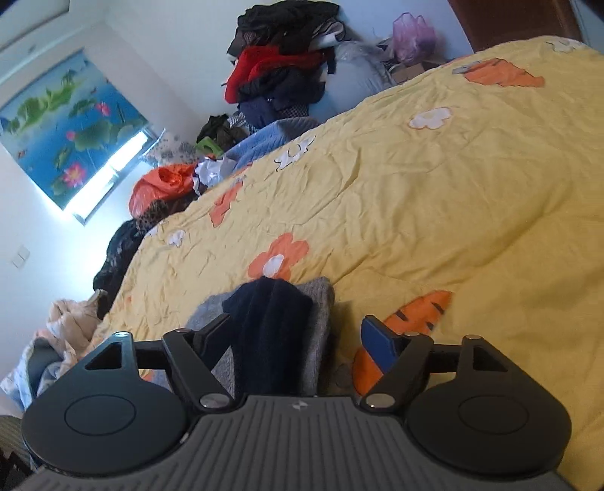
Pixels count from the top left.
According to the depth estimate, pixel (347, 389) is 16.6 cm from the camera.
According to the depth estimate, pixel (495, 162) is 19.8 cm from the camera.
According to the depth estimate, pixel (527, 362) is 10.1 cm from the camera.
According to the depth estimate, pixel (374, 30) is 150.1 cm from the camera.
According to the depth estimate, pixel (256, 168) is 63.5 cm from the camera.
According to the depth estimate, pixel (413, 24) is 117.8 cm from the camera.
